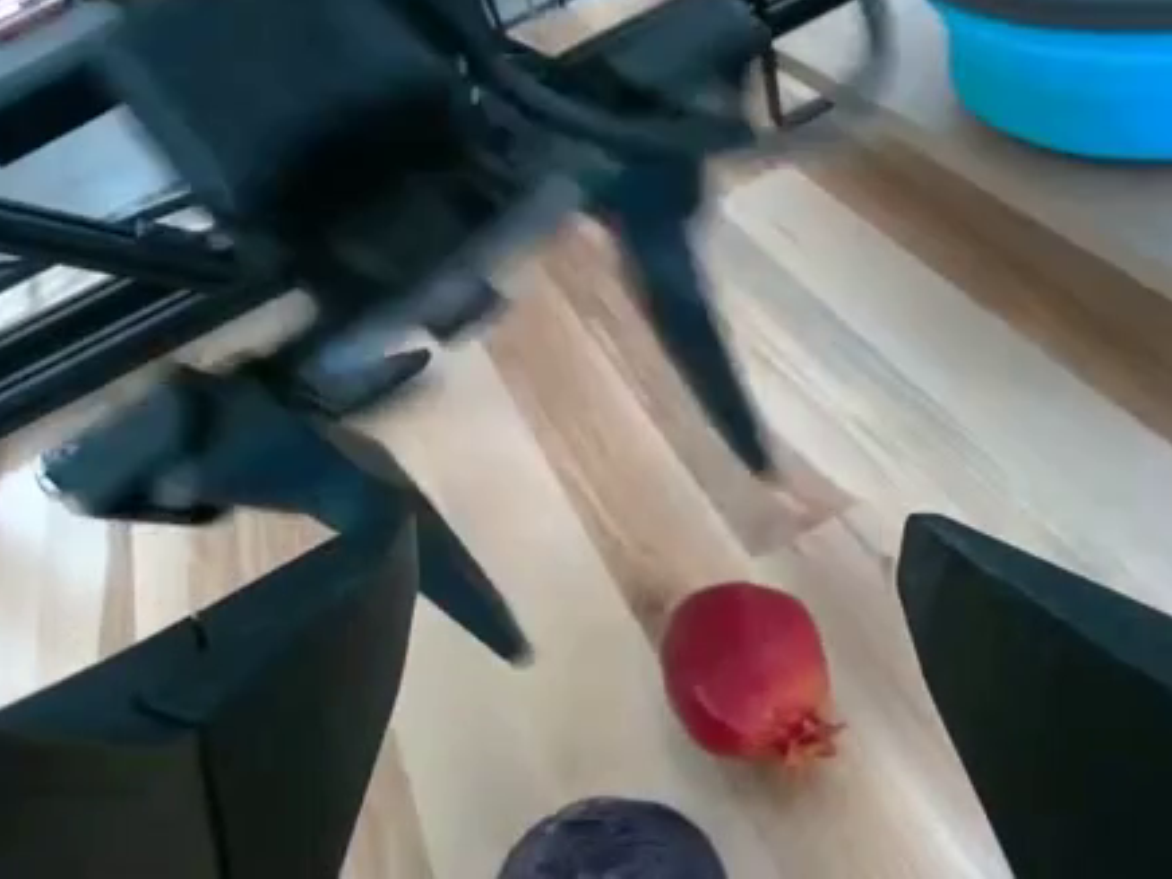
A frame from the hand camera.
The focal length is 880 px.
Edge to edge, the pomegranate spans 42 mm.
The z-distance from the camera to the pomegranate is 220 mm.
